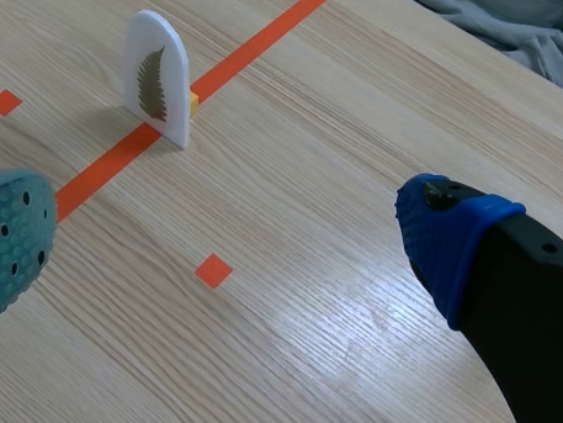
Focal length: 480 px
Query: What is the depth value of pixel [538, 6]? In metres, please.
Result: 0.673 metres from the camera.
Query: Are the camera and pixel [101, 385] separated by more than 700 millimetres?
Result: No.
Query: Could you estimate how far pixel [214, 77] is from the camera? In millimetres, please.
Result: It's roughly 425 millimetres from the lens.
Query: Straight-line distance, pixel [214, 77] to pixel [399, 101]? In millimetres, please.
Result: It comes to 175 millimetres.
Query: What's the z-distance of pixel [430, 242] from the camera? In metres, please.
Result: About 0.108 metres.
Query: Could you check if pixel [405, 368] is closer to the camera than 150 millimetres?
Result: No.
